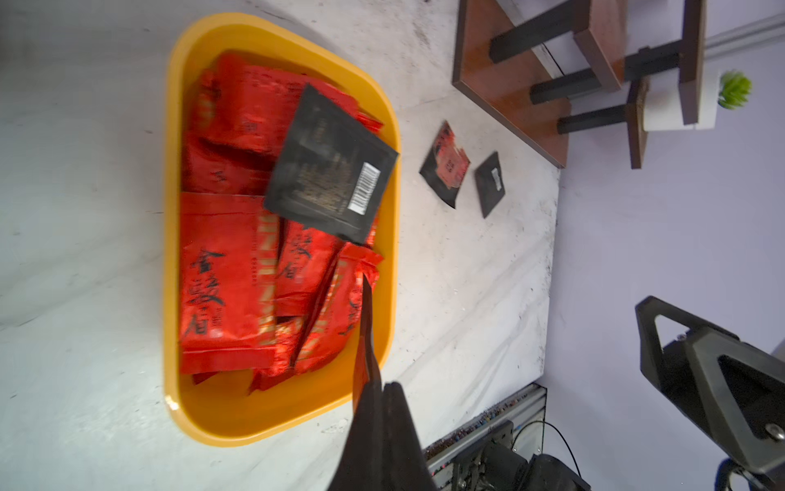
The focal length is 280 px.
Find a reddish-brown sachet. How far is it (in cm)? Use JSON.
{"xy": [227, 226], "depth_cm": 16.9}
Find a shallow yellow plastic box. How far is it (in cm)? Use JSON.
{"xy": [225, 418], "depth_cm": 17.2}
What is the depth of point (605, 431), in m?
0.628
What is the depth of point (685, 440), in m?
0.536
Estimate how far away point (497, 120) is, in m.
0.485
